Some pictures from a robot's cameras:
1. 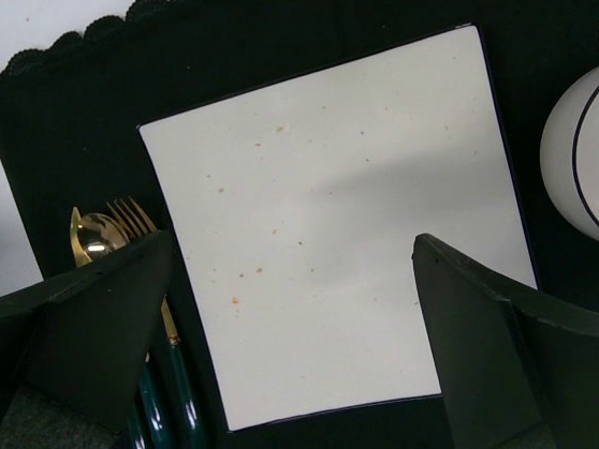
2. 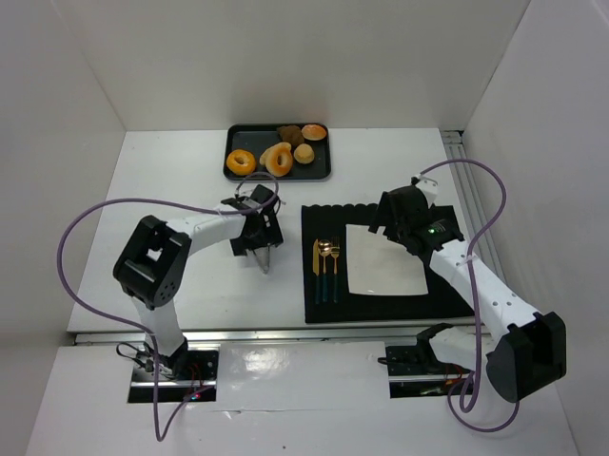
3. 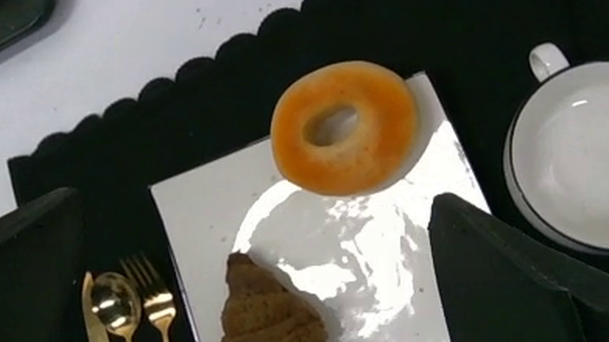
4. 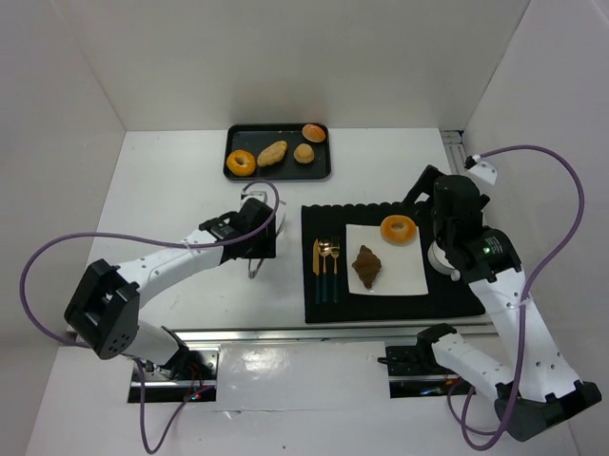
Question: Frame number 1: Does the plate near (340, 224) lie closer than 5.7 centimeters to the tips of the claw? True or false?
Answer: False

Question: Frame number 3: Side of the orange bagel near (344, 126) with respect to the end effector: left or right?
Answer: The orange bagel near (344, 126)? right.

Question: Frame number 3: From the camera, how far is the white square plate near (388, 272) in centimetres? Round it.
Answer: It's 39 centimeters away.

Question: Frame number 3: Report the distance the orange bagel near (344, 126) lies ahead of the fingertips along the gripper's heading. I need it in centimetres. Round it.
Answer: 17 centimeters ahead.

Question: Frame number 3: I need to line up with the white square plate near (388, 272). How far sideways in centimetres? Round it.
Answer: Approximately 8 centimeters right.

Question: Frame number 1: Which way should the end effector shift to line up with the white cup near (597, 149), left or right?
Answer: Right, judging by the image.

